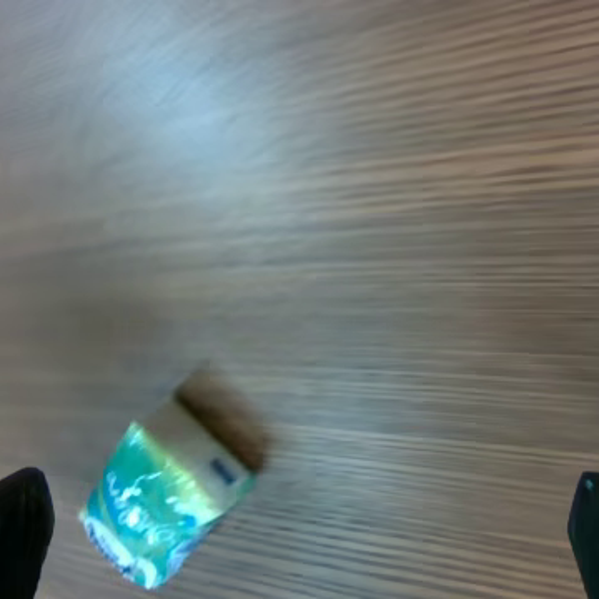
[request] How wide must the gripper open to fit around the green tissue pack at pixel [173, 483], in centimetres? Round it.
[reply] 5 cm
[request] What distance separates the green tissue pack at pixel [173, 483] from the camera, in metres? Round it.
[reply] 0.21 m
